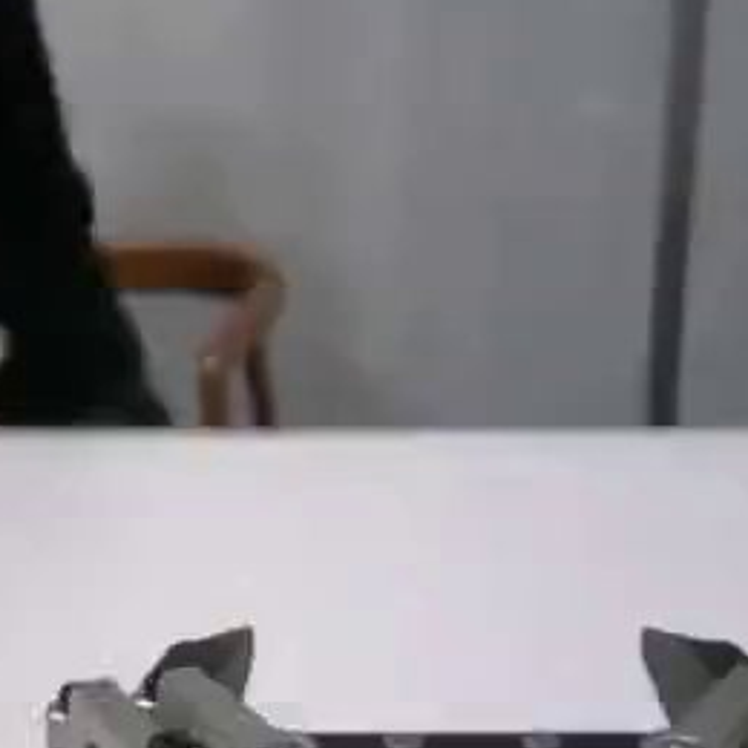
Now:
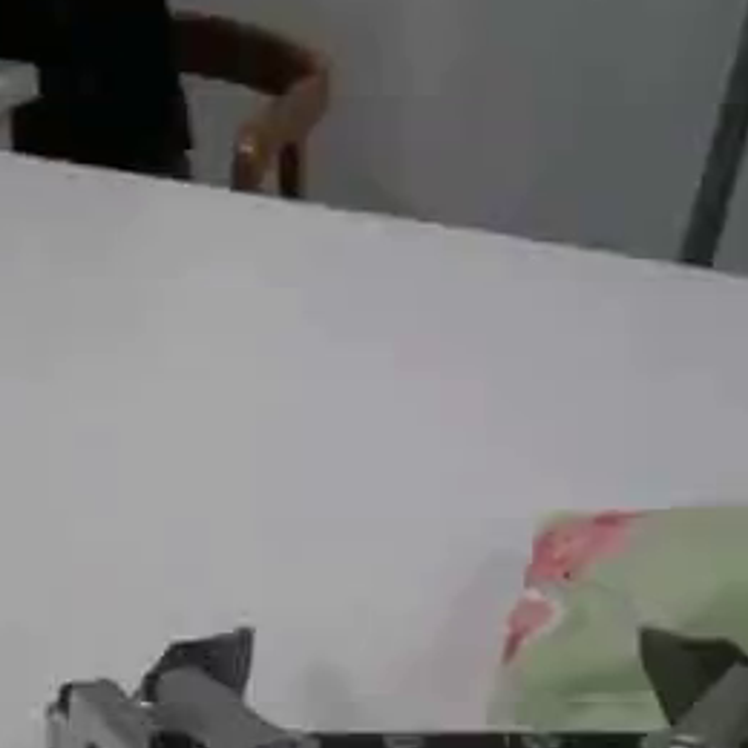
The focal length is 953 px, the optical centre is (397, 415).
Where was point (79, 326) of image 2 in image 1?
[68, 614]
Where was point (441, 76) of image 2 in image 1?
[388, 252]
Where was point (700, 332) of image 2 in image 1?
[668, 498]
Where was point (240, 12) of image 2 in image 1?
[189, 227]
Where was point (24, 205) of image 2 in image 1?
[3, 487]
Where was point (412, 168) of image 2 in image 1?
[376, 340]
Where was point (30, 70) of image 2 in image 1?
out of view
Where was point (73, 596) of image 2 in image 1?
out of view
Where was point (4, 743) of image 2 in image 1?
out of view
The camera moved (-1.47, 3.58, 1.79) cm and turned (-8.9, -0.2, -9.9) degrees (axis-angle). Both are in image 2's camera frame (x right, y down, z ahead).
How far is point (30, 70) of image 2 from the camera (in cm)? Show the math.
Match in image 1: out of view, so can't triangulate
Depth by eye: about 86.0 cm
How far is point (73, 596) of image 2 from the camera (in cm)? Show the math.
Match in image 1: out of view, so can't triangulate
Depth by eye: about 26.7 cm
